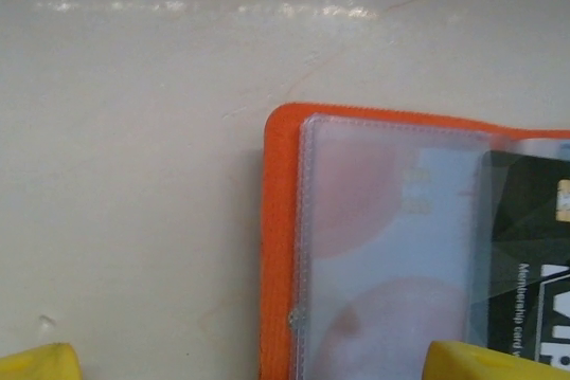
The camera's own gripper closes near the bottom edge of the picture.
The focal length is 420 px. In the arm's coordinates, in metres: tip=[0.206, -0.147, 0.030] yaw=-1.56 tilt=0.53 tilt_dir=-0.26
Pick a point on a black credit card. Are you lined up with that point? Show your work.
Black credit card: at (535, 263)
Going straight down, the gripper lands at: (240, 343)
Error right in the picture ≈ 0.074 m
Error up in the picture ≈ 0.020 m
Picture right, in the arm's axes = (cos(yaw), sin(yaw)) = (cos(-1.56), sin(-1.56)) = (0.011, -1.000)
Picture up, in the arm's axes = (-sin(yaw), cos(yaw)) = (1.000, 0.011)
Move = error right × picture right + error up × picture up = 0.074 × (0.011, -1.000) + 0.020 × (1.000, 0.011) = (0.021, -0.074) m
Goal = tip + move = (0.206, -0.147) + (0.021, -0.074) = (0.227, -0.221) m
Distance to move = √(0.021² + (-0.074)²) = 0.077 m
Lined up (within 0.02 m)? 0.077 ≥ 0.02, so no
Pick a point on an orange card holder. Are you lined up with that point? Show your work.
Orange card holder: at (278, 273)
Going straight down, the gripper lands at: (240, 343)
Error right in the picture ≈ 0.006 m
Error up in the picture ≈ 0.020 m
Picture right, in the arm's axes = (cos(yaw), sin(yaw)) = (cos(-1.56), sin(-1.56)) = (0.011, -1.000)
Picture up, in the arm's axes = (-sin(yaw), cos(yaw)) = (1.000, 0.011)
Move = error right × picture right + error up × picture up = 0.006 × (0.011, -1.000) + 0.020 × (1.000, 0.011) = (0.020, -0.006) m
Goal = tip + move = (0.206, -0.147) + (0.020, -0.006) = (0.226, -0.153) m
Distance to move = √(0.020² + (-0.006)²) = 0.021 m
Lined up (within 0.02 m)? 0.021 ≥ 0.02, so no
